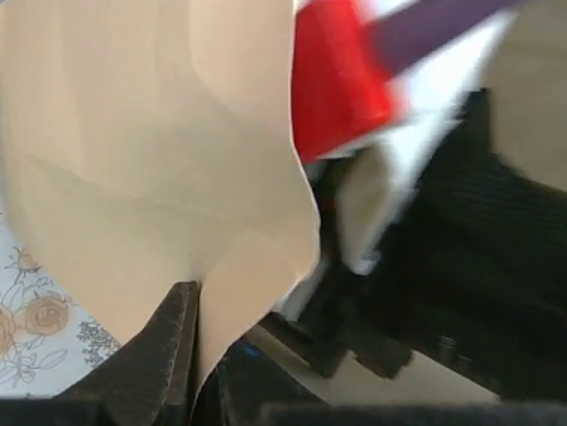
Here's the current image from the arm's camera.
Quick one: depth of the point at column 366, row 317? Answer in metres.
About 0.154 metres.
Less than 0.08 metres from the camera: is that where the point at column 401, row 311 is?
no
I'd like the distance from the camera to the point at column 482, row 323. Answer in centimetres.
Around 14.6 centimetres.
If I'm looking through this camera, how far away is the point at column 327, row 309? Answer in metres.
Approximately 0.144 metres.
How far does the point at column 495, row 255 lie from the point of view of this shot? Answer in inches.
About 5.7 inches.
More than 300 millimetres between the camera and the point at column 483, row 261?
no
